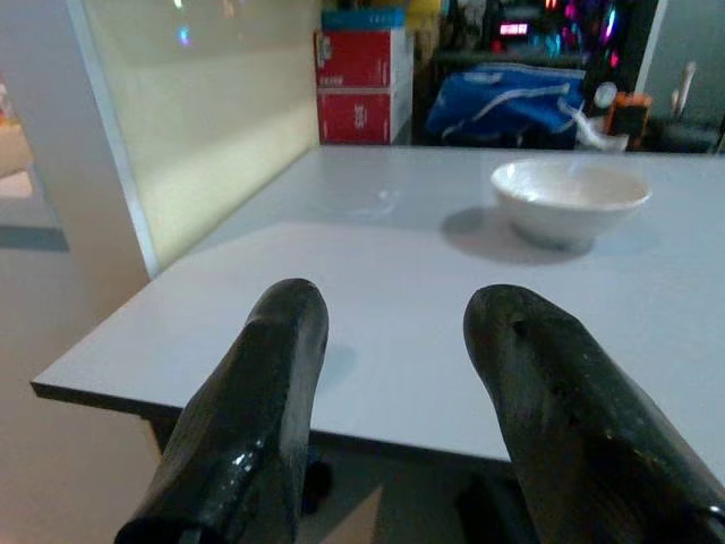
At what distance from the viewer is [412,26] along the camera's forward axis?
0.95m

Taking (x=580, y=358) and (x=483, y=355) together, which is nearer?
(x=580, y=358)

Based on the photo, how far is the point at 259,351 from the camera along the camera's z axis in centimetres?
7.0

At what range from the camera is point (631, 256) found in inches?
17.40

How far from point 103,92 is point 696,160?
0.89 meters

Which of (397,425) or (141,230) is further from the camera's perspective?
(141,230)

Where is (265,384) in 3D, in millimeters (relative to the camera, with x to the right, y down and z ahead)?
(-13, 16, 64)

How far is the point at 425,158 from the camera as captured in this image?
80.6cm

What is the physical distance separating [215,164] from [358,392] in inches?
14.95

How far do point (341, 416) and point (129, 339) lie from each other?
0.19 meters

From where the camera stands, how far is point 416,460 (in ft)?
0.81

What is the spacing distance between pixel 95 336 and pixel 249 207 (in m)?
0.27

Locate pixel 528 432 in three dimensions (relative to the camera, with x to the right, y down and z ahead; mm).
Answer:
(27, 27, 75)

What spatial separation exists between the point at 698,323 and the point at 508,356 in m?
0.35

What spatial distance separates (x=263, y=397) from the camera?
62 mm

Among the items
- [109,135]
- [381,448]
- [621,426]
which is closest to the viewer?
[621,426]

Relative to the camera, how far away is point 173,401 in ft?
0.96

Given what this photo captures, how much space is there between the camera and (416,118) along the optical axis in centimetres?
106.3

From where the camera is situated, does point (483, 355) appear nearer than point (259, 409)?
No

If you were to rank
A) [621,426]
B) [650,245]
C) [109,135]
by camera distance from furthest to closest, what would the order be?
[650,245] > [109,135] > [621,426]

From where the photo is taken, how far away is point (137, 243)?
0.44 metres

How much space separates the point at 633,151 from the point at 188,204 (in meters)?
0.80

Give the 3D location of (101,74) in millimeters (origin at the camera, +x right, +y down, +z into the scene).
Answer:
(-212, -159, 372)
